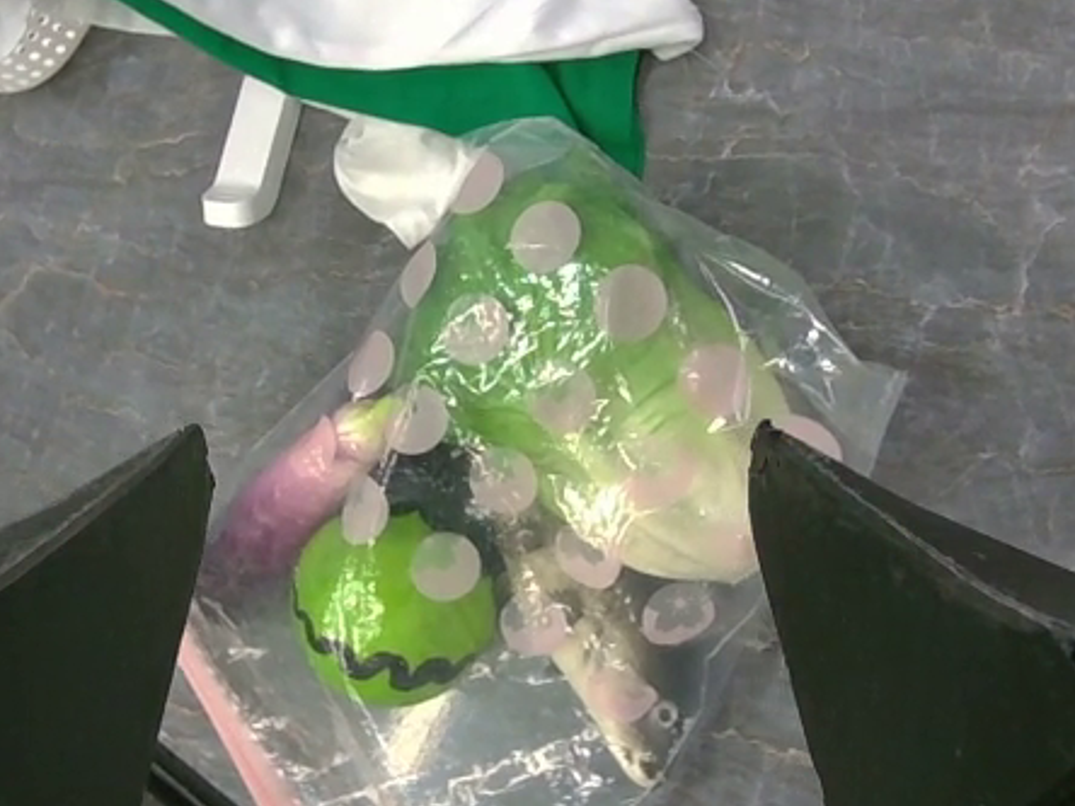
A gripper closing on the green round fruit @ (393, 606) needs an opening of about 7.7 cm.
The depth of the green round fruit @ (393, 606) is 35.3 cm.
